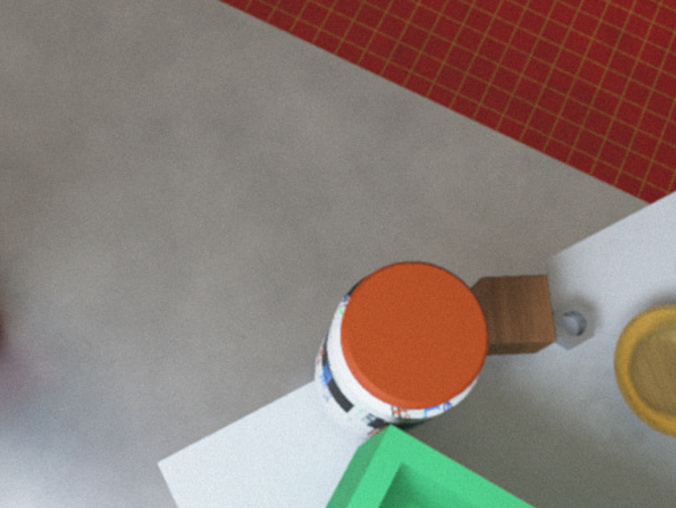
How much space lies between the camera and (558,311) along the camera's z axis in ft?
1.78

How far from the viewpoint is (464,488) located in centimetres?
39.8

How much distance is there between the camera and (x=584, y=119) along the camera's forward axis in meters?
1.35

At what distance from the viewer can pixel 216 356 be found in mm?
526

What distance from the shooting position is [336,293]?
1.793 feet

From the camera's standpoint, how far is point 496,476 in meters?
0.52

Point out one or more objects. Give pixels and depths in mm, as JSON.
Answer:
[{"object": "nut", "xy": [582, 323], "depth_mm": 549}, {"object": "jar", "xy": [401, 348], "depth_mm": 405}, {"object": "cube", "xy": [516, 312], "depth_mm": 511}]

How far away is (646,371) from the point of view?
0.55 metres
